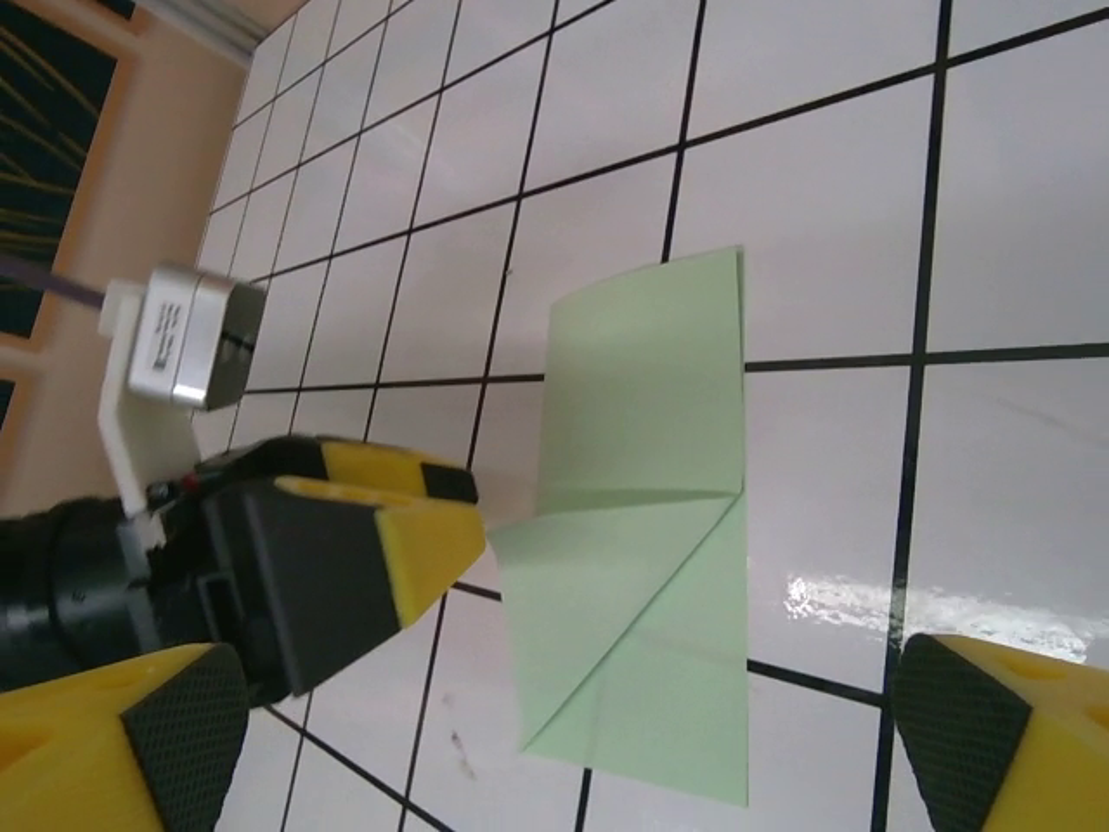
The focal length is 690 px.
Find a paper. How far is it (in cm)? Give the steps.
Position in the image: (626, 576)
Opposite edges: (618, 278), (618, 773)
Apparent size = 773 - 278 = 495 px
True size ≈ 19.5 cm
Depth = focal length × true size / apparent size = 690 × 19.5 / 495 = 27.2 cm
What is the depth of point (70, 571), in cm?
20.4
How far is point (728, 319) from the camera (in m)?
0.254
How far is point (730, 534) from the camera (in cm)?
23.3
